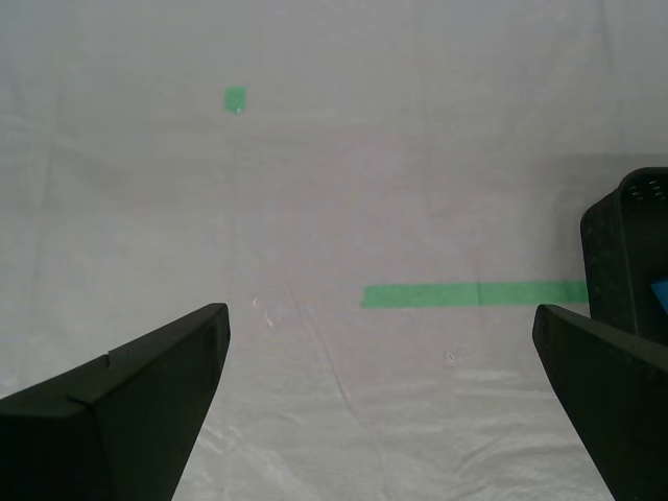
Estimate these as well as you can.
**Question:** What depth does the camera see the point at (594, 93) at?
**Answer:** 36.6 centimeters

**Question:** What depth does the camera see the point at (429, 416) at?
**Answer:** 31.5 centimeters

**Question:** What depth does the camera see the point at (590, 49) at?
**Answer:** 37.5 centimeters

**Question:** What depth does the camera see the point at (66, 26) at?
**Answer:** 39.8 centimeters

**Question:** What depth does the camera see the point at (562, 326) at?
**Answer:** 9.4 centimeters

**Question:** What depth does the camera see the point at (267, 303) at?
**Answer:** 33.5 centimeters

